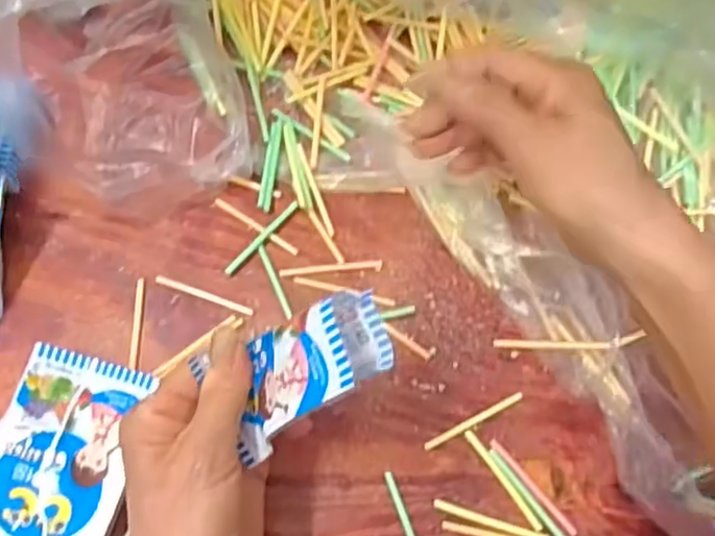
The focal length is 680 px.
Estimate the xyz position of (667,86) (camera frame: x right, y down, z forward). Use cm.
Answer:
(20.3, -11.9, 44.9)

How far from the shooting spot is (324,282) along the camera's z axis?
406 millimetres

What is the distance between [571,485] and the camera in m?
0.370

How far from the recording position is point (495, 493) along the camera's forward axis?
0.367m

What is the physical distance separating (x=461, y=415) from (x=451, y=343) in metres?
0.041

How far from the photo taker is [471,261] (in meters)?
0.406

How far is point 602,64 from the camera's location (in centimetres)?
44.9

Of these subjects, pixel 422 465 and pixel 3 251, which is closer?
pixel 422 465

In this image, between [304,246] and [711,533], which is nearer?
[711,533]

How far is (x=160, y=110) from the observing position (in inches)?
16.39

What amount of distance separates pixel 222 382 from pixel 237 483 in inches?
1.69

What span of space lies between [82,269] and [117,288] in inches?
0.96

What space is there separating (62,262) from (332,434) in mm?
191

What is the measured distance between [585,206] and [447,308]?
0.128 meters

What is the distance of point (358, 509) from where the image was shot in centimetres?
36.3

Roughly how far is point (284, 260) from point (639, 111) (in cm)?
25.0

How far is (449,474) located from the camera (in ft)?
1.215

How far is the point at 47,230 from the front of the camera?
41.7 centimetres

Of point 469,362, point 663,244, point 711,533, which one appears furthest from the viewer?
point 469,362

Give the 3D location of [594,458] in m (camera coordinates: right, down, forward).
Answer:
(0.129, 0.104, 0.372)

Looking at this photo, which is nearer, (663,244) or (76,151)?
(663,244)

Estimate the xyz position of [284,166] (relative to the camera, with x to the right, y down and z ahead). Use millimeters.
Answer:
(-46, -64, 428)

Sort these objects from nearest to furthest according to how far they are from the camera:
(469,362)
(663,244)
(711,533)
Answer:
(663,244) < (711,533) < (469,362)
